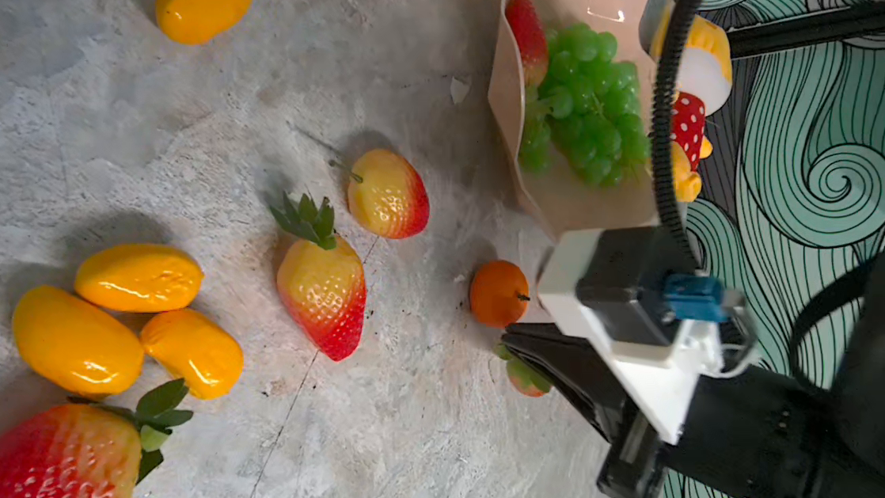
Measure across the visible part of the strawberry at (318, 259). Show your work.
Physical size ≈ 6.3 cm
Edge pixels: (315, 206), (326, 354)
Size in pixels = √((326 - 315)² + (354 - 206)²) = 148 px
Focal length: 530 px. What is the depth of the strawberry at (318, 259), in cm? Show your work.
Distance from the camera = focal length · physical size / size in pixels = 530 · 6.3 / 148 = 22.6 cm
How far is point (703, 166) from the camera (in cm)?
85.9
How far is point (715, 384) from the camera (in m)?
0.24
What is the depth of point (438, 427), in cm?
33.7
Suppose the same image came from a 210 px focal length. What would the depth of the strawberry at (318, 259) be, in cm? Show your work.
Distance from the camera = focal length · physical size / size in pixels = 210 · 6.3 / 148 = 8.9 cm
